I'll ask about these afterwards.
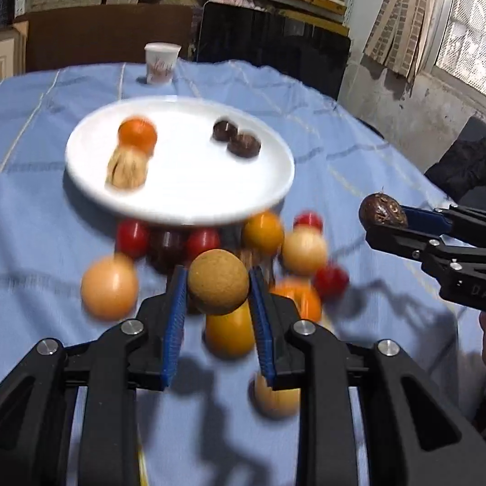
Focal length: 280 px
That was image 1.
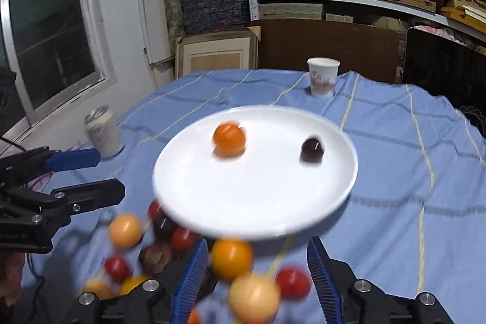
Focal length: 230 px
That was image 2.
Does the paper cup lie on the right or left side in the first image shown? Left.
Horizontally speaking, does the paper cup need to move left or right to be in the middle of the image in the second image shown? Left.
